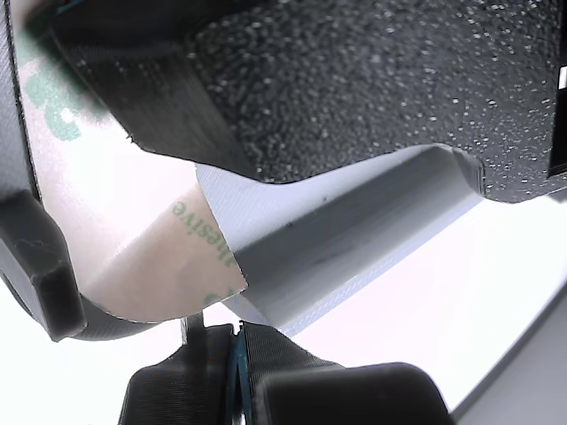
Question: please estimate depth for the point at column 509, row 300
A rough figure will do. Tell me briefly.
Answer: 22 inches.

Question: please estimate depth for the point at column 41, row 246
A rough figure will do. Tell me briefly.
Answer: 3 inches.

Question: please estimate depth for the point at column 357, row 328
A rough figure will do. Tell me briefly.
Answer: 13 inches.

